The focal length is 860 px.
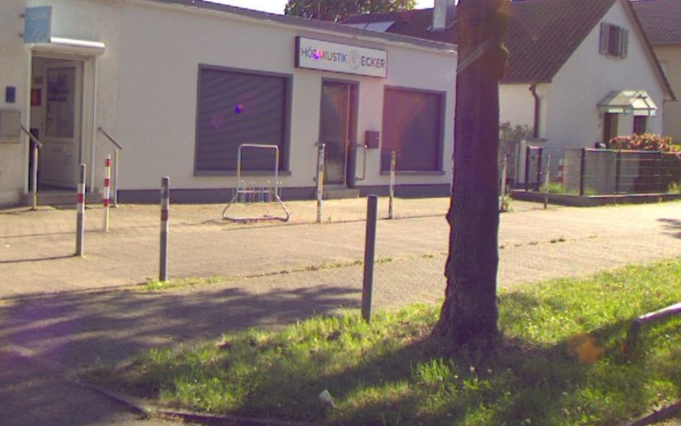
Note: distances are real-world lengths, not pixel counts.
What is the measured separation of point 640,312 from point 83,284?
181 inches

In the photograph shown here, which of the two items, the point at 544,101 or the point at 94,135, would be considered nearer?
the point at 94,135

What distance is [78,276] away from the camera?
24.4 feet

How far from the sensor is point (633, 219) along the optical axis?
57.6ft

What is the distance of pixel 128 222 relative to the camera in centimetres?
1155

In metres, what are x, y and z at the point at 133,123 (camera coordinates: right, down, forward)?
(-3.44, -1.44, 14.05)

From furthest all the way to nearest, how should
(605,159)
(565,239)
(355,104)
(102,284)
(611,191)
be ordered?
(605,159)
(611,191)
(355,104)
(565,239)
(102,284)

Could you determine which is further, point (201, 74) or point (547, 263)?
point (201, 74)

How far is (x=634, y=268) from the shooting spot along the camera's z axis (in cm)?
1034

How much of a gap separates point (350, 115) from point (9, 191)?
8.32 m

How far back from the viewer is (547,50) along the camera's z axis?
87.6 ft

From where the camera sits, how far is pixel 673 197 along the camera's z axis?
2446 cm

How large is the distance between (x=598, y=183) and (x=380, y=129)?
7374mm

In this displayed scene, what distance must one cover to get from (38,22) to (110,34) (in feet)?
5.73

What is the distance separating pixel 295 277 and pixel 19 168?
605 cm

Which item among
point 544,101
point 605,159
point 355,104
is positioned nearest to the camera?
point 355,104

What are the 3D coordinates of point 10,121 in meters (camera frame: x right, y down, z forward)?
(-4.84, -1.28, 12.06)

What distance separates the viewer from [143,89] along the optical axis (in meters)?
14.1

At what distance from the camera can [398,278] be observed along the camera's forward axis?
890 cm

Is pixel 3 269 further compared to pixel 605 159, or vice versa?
pixel 605 159

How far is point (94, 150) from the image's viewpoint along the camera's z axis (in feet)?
44.1

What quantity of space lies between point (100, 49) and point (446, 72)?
34.0ft

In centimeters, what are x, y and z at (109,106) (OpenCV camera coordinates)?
(-372, -166, 1356)
